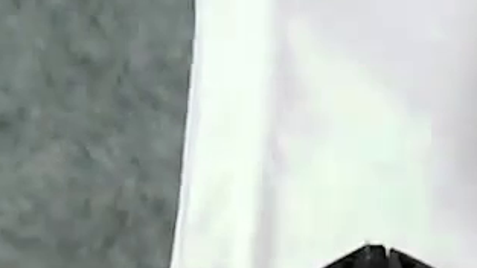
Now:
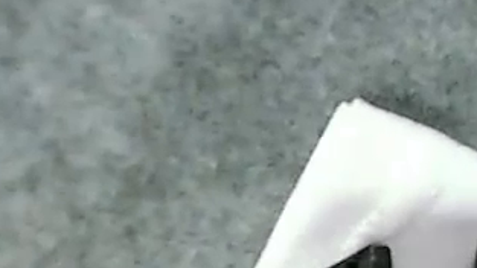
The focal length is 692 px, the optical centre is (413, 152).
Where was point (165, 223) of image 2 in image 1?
[114, 11]
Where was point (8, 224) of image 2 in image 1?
[13, 43]
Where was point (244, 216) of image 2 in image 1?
out of view
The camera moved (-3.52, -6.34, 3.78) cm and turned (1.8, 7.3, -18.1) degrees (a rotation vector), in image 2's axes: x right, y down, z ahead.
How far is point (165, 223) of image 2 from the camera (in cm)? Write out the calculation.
In image 1: (114, 11)
Lens distortion: small
Without the rotation = (114, 11) rotated by (-1.8, -7.3, 18.1) degrees = (67, -79)
Parallax in y = -79 − 223 = -302 px
Pixels from centre = -79 − 152 = -231 px
Depth = (focal length × move down − pixels from centre × move ahead) / parallax = (692 × (-6.34) − (-231) × 3.78) / (-302) = (-4387.28 − (-873.18)) / (-302) = -3514.1 / (-302) = 11.6 cm
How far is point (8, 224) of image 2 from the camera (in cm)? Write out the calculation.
In image 1: (13, 43)
Lens distortion: small
Without the rotation = (13, 43) rotated by (-1.8, -7.3, 18.1) degrees = (-53, -85)
Parallax in y = -85 − 224 = -309 px
Pixels from centre = -85 − 152 = -237 px
Depth = (focal length × move down − pixels from centre × move ahead) / parallax = (692 × (-6.34) − (-237) × 3.78) / (-309) = (-4387.28 − (-895.86)) / (-309) = -3491.42 / (-309) = 11.3 cm
